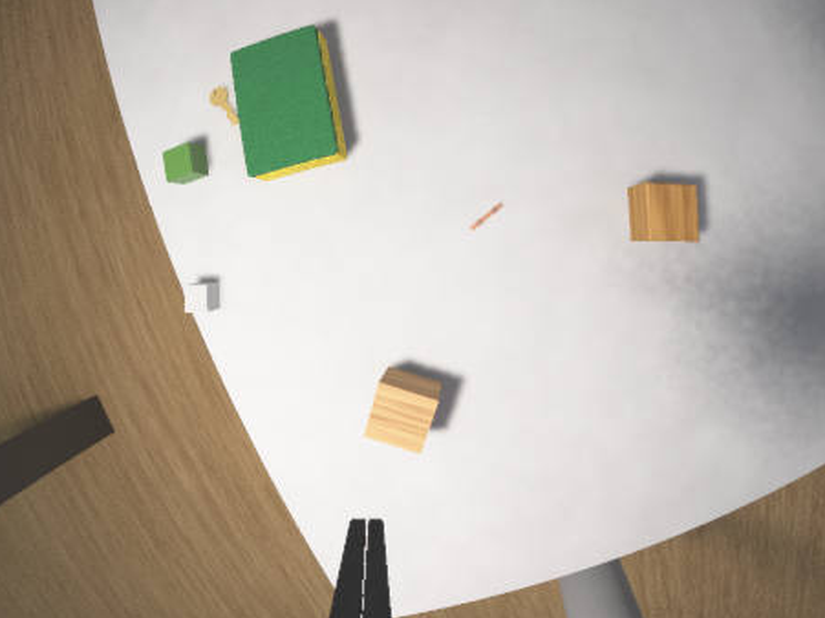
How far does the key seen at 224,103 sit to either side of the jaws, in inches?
For the key seen at 224,103: 5.7 inches to the left.
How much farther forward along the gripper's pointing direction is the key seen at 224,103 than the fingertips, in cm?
Roughly 33.5 centimeters ahead of the tips.
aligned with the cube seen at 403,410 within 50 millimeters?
no
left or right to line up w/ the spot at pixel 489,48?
Right, I think.
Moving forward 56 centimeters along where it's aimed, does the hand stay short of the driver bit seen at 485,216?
no
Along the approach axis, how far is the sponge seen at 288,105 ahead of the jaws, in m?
That'd be 0.290 meters.
